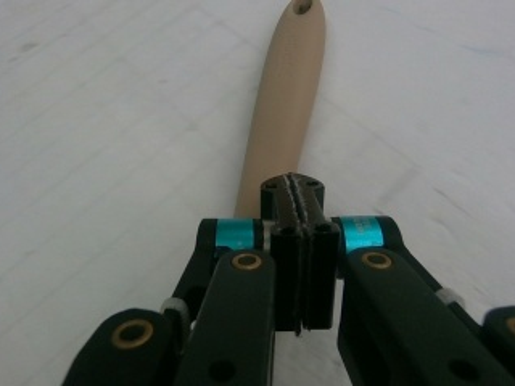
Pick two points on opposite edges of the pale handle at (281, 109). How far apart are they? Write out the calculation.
Physical size ~ 2.2 cm
Endpoints: (256, 103), (309, 116)
Size in pixels = sqrt((309 - 256)**2 + (116 - 103)**2) = 55 px
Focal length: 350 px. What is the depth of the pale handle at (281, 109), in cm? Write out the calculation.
Distance from the camera = focal length * physical size / size in pixels = 350 * 2.2 / 55 = 14.0 cm
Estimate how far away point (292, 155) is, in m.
0.13
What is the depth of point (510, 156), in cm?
12.7
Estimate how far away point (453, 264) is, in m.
0.11
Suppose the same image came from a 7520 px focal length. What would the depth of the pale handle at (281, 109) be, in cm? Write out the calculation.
Distance from the camera = focal length * physical size / size in pixels = 7520 * 2.2 / 55 = 300.8 cm
